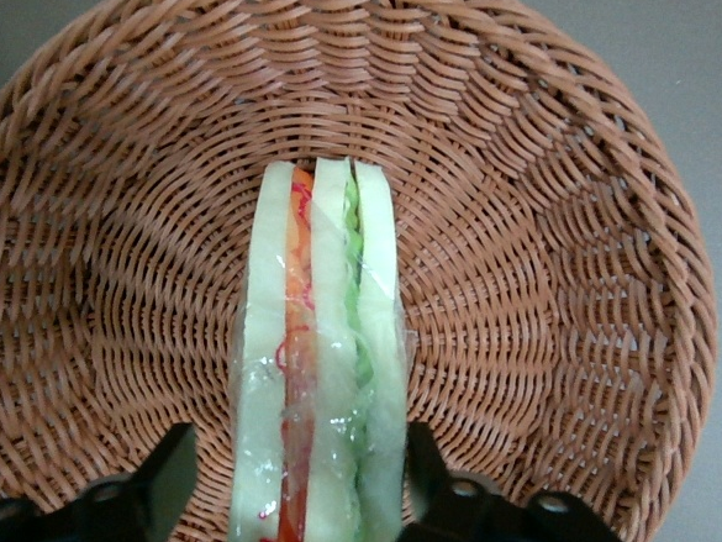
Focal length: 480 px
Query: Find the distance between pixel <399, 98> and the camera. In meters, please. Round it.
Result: about 0.20 meters
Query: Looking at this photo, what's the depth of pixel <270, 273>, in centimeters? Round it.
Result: about 15 centimeters
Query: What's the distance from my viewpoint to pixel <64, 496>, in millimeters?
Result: about 204 millimeters
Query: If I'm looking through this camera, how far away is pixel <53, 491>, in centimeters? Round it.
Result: about 20 centimeters
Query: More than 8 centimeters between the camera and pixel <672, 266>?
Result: yep
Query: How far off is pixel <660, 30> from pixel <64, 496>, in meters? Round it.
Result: about 0.33 meters
